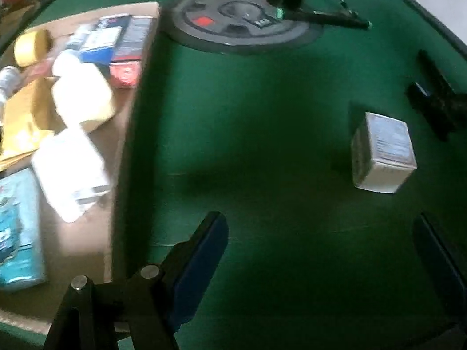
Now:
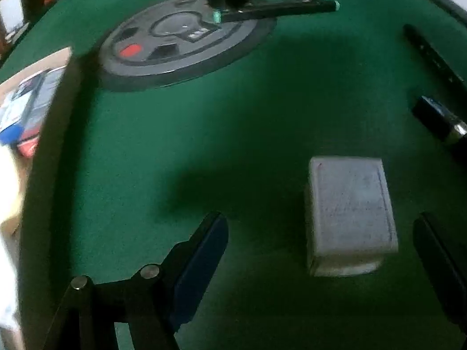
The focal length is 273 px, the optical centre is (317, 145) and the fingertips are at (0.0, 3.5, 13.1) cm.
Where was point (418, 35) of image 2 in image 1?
[429, 60]
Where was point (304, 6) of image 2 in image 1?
[345, 21]
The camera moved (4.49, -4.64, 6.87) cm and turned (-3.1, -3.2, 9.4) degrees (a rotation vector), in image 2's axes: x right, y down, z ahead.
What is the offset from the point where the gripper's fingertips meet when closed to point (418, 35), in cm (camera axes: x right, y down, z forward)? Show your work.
Match in image 1: (429, 60)
Lens distortion: too large to triangulate
Depth ≈ 26.4 cm
Right of the camera ≈ 10.9 cm
Down from the camera ≈ -11.9 cm
Offset = (right, down, depth) − fingertips = (10.9, -11.9, 26.4) − (0.0, 3.5, 13.1) = (10.9, -15.4, 13.3) cm
Would the fingertips close on that exact spot? no
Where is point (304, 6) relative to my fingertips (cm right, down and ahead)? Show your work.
Match in image 1: (345, 21)
Lens distortion: too large to triangulate
Depth ≈ 28.3 cm
Right of the camera ≈ -1.5 cm
Down from the camera ≈ -15.9 cm
Offset = (right, down, depth) − fingertips = (-1.5, -15.9, 28.3) − (0.0, 3.5, 13.1) = (-1.5, -19.4, 15.2) cm
Would the fingertips close on that exact spot? no
